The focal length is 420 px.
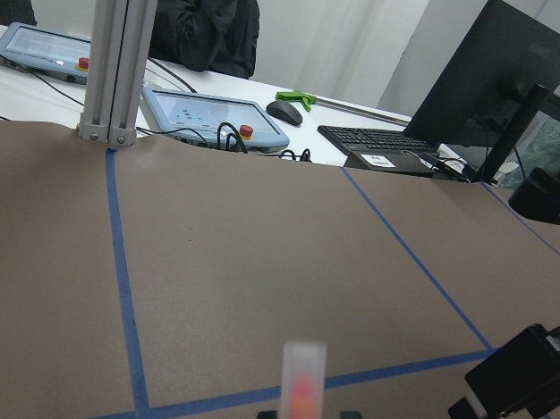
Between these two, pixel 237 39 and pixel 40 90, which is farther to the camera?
pixel 237 39

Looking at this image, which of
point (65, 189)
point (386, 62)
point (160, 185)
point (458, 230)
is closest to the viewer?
point (65, 189)

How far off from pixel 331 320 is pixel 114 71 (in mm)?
383

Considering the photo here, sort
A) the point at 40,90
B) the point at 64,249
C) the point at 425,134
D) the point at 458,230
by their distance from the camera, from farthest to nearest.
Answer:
the point at 425,134, the point at 40,90, the point at 458,230, the point at 64,249

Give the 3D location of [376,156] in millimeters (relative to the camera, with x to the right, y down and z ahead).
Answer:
(226, -124, 976)

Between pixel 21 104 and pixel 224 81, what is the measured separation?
60.7 cm

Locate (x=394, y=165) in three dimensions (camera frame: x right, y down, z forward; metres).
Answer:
(0.267, -0.103, 0.973)

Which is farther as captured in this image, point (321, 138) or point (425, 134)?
point (321, 138)

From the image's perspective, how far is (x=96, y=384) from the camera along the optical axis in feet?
0.977

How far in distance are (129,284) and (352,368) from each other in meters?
0.222

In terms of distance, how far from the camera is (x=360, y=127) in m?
1.357

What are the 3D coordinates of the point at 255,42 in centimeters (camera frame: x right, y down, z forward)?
(-9.1, -62.1, 154.3)

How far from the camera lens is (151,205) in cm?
48.4

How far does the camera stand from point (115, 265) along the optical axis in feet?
1.288

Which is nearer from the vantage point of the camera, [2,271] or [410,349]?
[2,271]

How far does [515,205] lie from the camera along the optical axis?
295 mm

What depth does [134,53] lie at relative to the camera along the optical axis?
19.39 inches

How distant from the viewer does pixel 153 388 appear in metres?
0.310

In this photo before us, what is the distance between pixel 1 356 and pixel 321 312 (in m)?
0.282

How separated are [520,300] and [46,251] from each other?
60.9 cm

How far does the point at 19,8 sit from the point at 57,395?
1235 millimetres

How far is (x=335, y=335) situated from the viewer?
41.9 centimetres

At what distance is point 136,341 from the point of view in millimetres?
336
